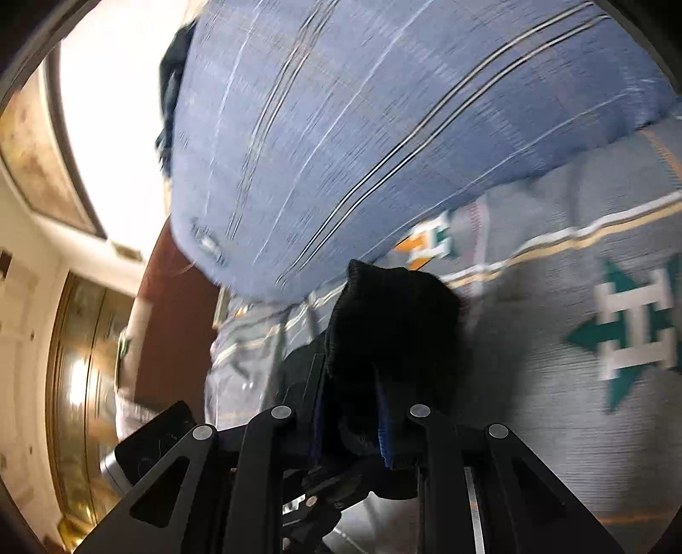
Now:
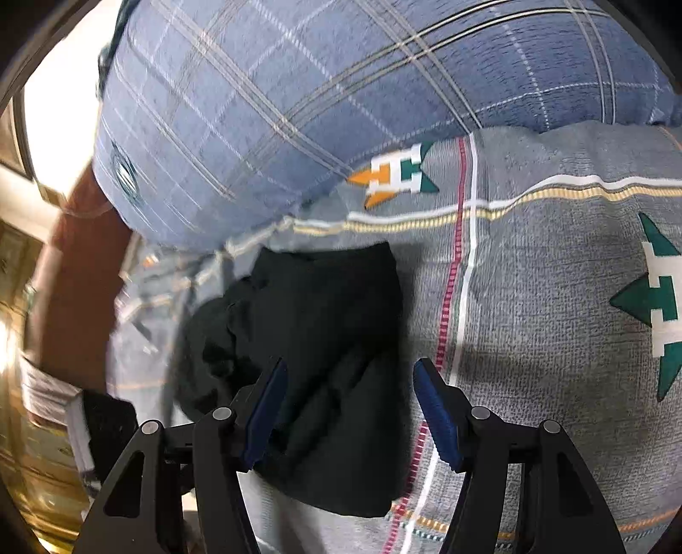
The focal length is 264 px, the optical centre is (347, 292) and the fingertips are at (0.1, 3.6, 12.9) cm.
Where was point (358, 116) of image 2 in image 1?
[391, 200]
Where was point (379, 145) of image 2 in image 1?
[414, 218]
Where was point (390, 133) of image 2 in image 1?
[419, 208]
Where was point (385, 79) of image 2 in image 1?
[402, 170]
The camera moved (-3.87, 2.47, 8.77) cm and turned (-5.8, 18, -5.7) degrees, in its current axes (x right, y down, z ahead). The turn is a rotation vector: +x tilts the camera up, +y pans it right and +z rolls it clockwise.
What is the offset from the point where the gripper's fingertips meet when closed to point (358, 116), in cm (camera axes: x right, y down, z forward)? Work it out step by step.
In image 1: (391, 200)
Lens distortion: too large to triangulate
Depth by eye ~ 21.6 cm
Right of the camera ~ 1.1 cm
Down from the camera ~ -17.2 cm
Offset = (right, down, depth) - fingertips = (1.1, -17.2, 21.6) - (0.1, 3.6, 12.9) = (1.0, -20.8, 8.7) cm
Would closing now pinch that exact spot? no
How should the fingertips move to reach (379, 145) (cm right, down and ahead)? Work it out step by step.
In image 1: (414, 218)
Lens distortion: too large to triangulate
Depth by eye ~ 24.2 cm
Right of the camera ~ 3.3 cm
Down from the camera ~ -15.2 cm
Offset = (right, down, depth) - fingertips = (3.3, -15.2, 24.2) - (0.1, 3.6, 12.9) = (3.2, -18.8, 11.3) cm
Would closing now pinch that exact spot? no
